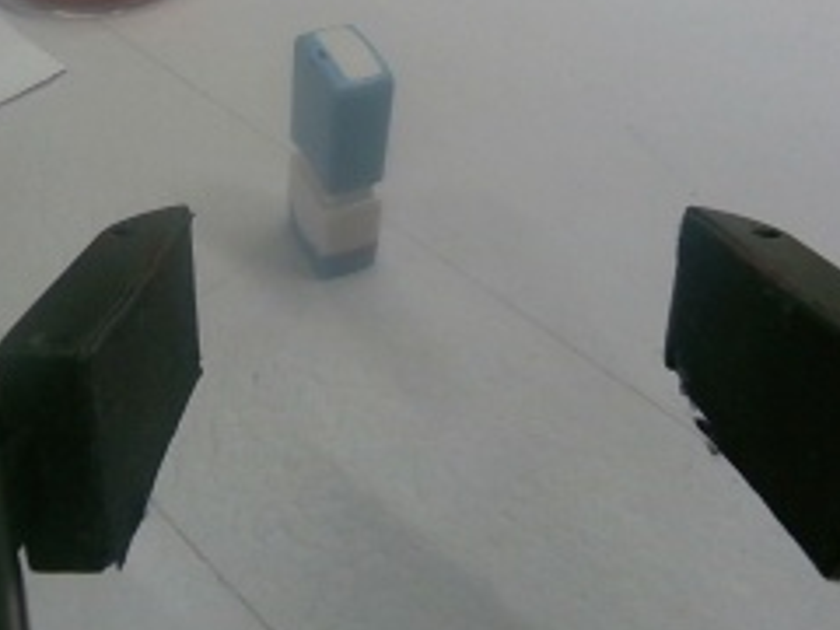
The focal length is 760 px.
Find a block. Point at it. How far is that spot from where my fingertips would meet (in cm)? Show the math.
Where the fingertips would meet: pixel (426, 260), depth ≈ 11.2 cm
Block: pixel (344, 78), depth ≈ 15.4 cm
Ahead = object depth - fingertip depth = 15.4 - 11.2 = 4.2 cm
Right of the fingertips ≈ -1.3 cm
Down from the fingertips ≈ -3.4 cm
Distance = √(ahead² + right² + down²) = √(4.2² + (-1.3)² + (-3.4)²) = 5.6 cm
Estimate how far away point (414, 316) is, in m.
0.189
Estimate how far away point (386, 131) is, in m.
0.164
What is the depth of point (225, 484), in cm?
15.7
